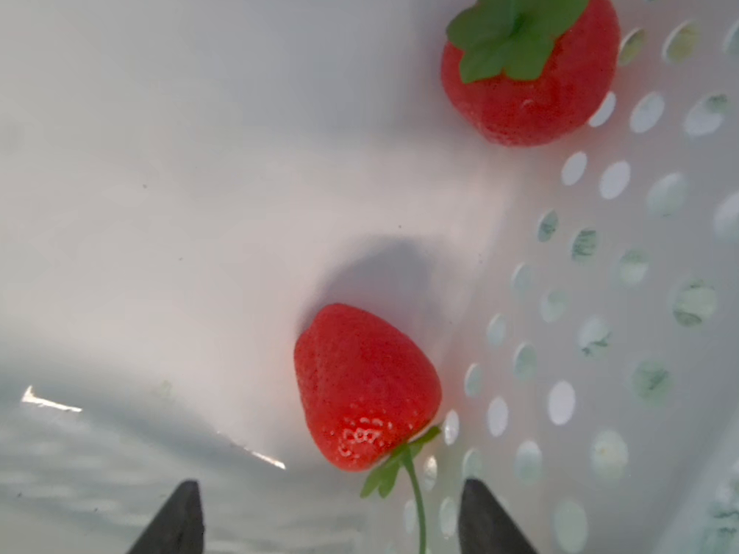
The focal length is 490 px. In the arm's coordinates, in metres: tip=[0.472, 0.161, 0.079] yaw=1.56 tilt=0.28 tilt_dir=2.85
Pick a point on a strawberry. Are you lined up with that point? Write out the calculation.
Strawberry: pixel (370, 386)
Going straight down, the gripper lands at: (308, 404)
Offset right in the image ≈ 0.015 m
Offset up in the image ≈ 0.007 m
Image right, in the arm's axes = (cos(yaw), sin(yaw)) = (cos(1.56), sin(1.56)) = (0.011, 1.000)
Image up, in the arm's axes = (-sin(yaw), cos(yaw)) = (-1.000, 0.011)
Move = offset right × image right + offset up × image up = 0.015 × (0.011, 1.000) + 0.007 × (-1.000, 0.011) = (-0.007, 0.015) m
Goal = tip + move = (0.472, 0.161) + (-0.007, 0.015) = (0.465, 0.176) m
Length of the move = √((-0.007)² + 0.015²) = 0.017 m
Lined up (within 0.02 m)? 0.017 < 0.02, so yes
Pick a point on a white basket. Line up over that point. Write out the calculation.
White basket: pixel (81, 128)
Going straight down, the gripper lands at: (308, 404)
Offset right in the image ≈ -0.062 m
Offset up in the image ≈ 0.066 m
Image right, in the arm's axes = (cos(yaw), sin(yaw)) = (cos(1.56), sin(1.56)) = (0.011, 1.000)
Image up, in the arm's axes = (-sin(yaw), cos(yaw)) = (-1.000, 0.011)
Move = offset right × image right + offset up × image up = -0.062 × (0.011, 1.000) + 0.066 × (-1.000, 0.011) = (-0.067, -0.061) m
Goal = tip + move = (0.472, 0.161) + (-0.067, -0.061) = (0.405, 0.100) m
Length of the move = √((-0.067)² + (-0.061)²) = 0.091 m
Lined up to begin with (within 0.02 m)? 0.091 ≥ 0.02, so no
